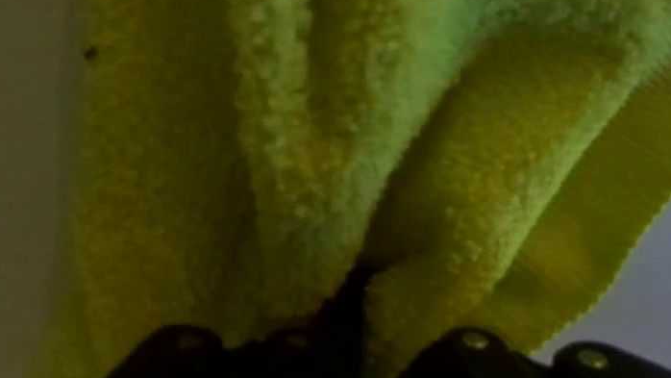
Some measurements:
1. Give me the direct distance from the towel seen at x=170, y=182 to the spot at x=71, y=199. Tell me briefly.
Looks like 2.8 centimetres.
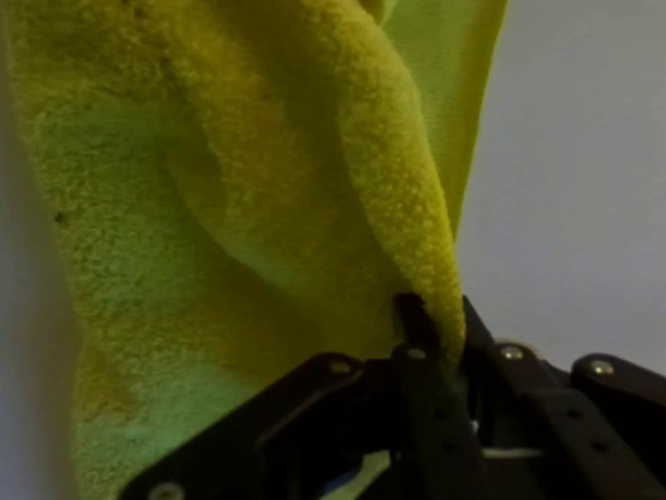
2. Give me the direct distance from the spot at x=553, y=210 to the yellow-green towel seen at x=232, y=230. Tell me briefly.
Looks like 13.7 centimetres.
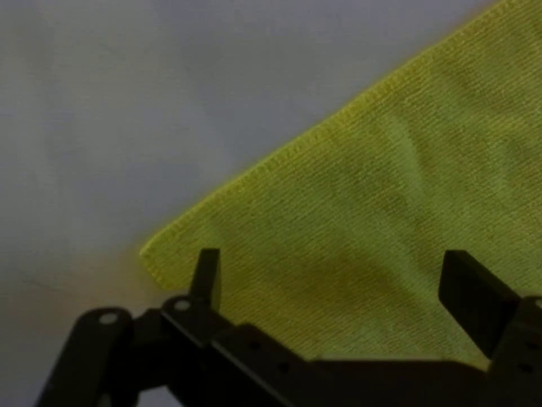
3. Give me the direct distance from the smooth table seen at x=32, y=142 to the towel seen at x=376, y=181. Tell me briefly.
Looks like 14.1 centimetres.
